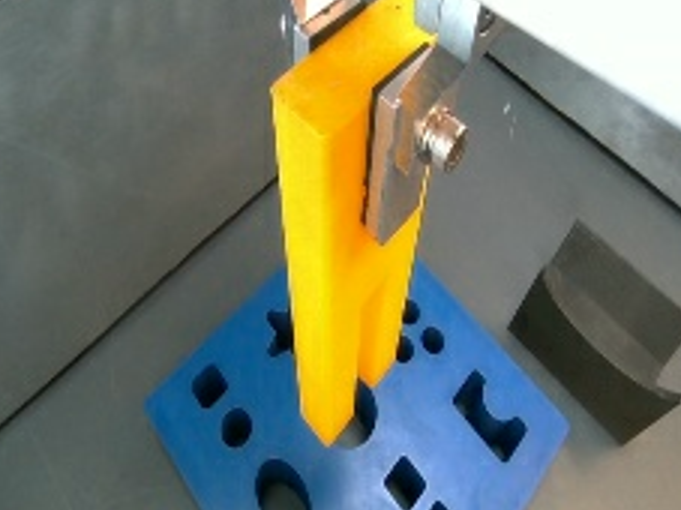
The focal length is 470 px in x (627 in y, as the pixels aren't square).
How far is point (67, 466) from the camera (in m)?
0.373
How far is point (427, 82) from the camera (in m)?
0.116
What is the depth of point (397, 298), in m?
0.205
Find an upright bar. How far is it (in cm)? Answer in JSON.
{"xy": [343, 220], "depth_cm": 13.7}
